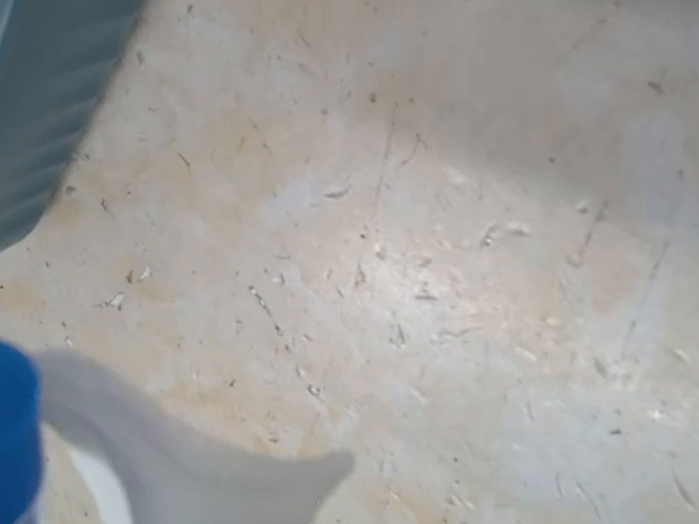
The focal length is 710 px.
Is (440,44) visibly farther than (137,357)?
No

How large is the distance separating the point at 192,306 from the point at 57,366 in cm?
14.6

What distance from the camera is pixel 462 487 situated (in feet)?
0.664

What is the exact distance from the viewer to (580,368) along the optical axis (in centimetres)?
17.4

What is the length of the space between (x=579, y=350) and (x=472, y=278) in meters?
0.026

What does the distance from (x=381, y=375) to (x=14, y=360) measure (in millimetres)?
144

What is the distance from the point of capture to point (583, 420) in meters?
0.178

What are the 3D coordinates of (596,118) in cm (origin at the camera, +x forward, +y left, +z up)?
(15.2, -4.7, 2.7)

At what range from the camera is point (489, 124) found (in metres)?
0.162

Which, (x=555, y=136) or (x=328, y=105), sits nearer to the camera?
(x=555, y=136)

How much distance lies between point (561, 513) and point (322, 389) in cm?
6.5

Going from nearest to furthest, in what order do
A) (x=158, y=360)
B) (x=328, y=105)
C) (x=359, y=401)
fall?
(x=328, y=105), (x=359, y=401), (x=158, y=360)

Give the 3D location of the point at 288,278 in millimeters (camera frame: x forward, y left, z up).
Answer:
(207, 19, -4)

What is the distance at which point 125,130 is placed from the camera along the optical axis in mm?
220

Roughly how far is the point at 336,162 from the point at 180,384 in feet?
0.351

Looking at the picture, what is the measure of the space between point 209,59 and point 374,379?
0.308 ft

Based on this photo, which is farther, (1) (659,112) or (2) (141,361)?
(2) (141,361)

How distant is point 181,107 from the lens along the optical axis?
20.5 centimetres

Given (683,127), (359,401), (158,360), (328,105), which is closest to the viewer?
(683,127)

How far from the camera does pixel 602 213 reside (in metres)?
0.158

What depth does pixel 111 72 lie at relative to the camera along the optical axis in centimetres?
21.3

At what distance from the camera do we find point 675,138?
14.6 centimetres

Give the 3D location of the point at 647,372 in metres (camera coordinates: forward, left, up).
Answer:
(0.166, -0.059, -0.020)
